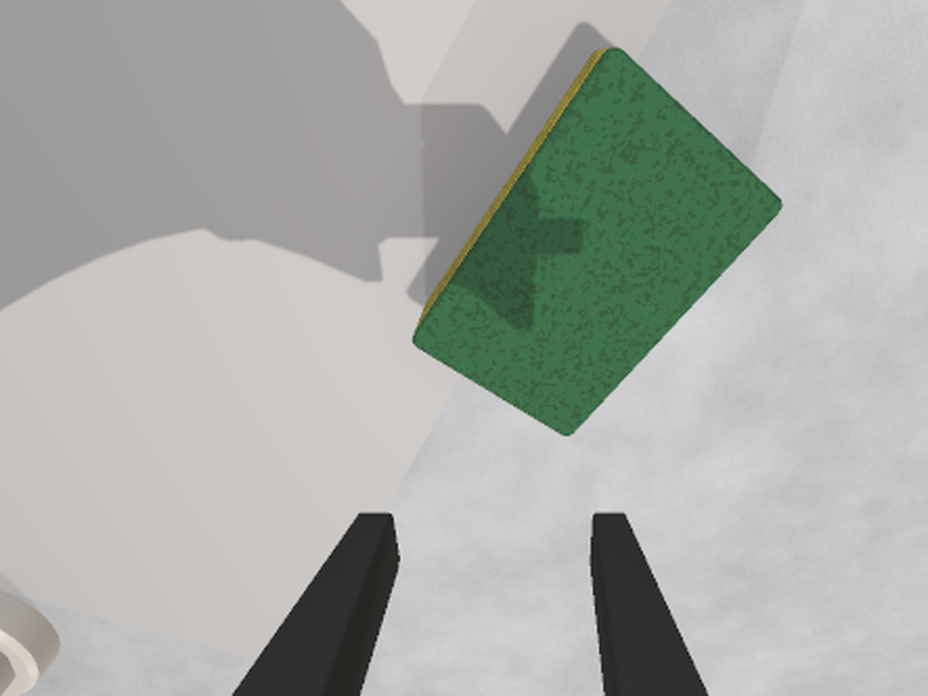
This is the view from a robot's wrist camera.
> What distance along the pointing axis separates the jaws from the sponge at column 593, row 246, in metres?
0.092 m.
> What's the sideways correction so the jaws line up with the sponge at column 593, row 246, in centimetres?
Right 2.8 cm.
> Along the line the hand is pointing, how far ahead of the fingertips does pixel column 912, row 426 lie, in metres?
0.139 m.
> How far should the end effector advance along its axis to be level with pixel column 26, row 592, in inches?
5.1 in.
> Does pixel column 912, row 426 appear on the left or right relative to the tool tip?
Right.
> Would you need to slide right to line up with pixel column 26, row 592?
Nope.
